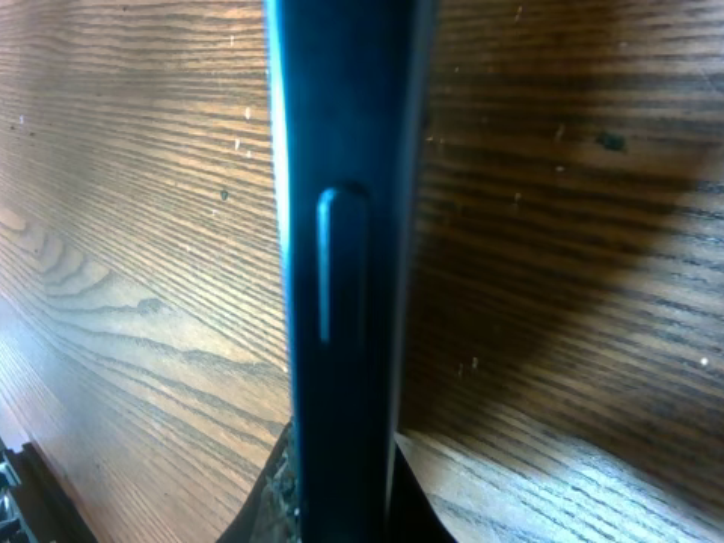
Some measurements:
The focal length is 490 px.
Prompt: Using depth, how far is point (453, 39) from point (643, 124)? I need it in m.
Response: 0.04

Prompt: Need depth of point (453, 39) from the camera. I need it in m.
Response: 0.10

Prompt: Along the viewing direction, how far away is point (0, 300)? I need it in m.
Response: 0.41

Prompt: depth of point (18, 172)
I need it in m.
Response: 0.32

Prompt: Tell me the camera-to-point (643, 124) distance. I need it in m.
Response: 0.08

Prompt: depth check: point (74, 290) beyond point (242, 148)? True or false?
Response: true

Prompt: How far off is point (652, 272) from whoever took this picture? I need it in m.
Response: 0.08

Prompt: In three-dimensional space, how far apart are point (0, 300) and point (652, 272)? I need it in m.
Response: 0.49

